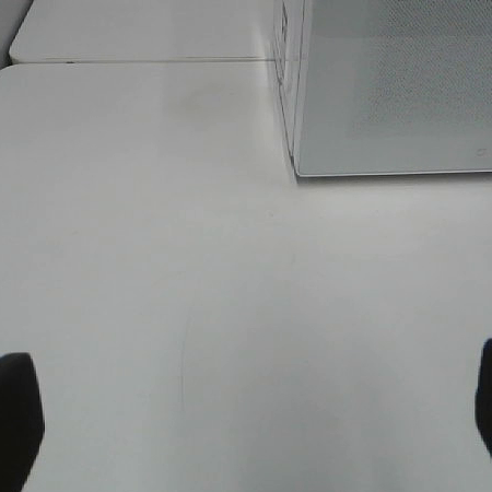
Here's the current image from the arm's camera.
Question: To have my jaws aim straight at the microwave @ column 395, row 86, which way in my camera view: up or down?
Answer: Needs to go up.

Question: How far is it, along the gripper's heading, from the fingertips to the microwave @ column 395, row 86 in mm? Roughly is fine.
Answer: Looks like 378 millimetres.

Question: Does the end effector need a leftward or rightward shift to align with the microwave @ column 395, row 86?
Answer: Right, as far as I can tell.

